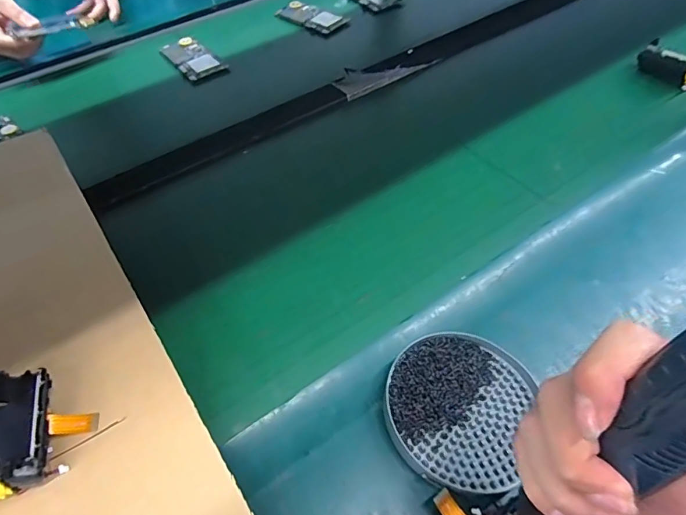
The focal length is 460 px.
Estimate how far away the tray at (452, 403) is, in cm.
34.3
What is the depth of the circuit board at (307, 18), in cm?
78.9
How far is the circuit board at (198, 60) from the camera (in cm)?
71.6
